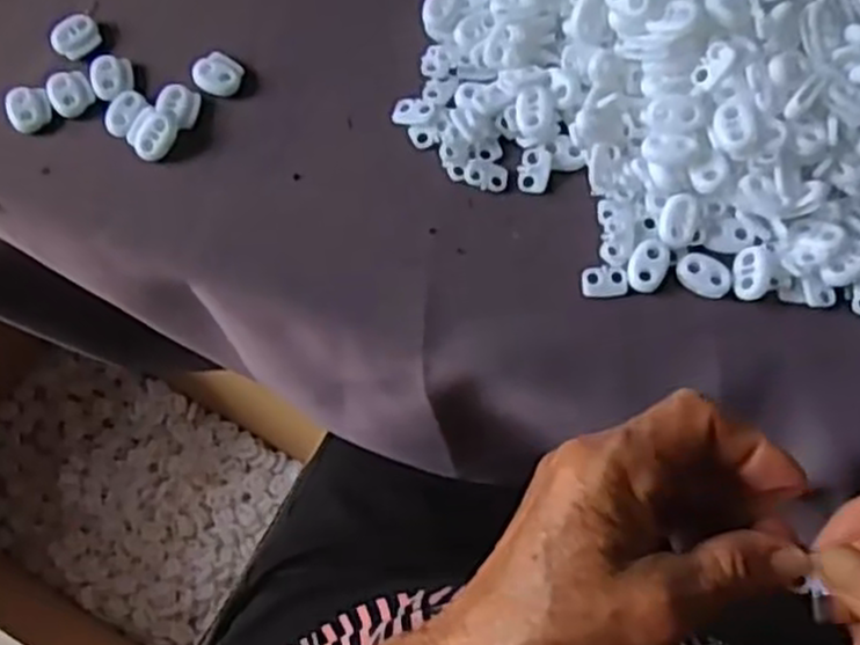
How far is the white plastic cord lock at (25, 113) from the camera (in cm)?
40.0
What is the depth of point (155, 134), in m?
0.39
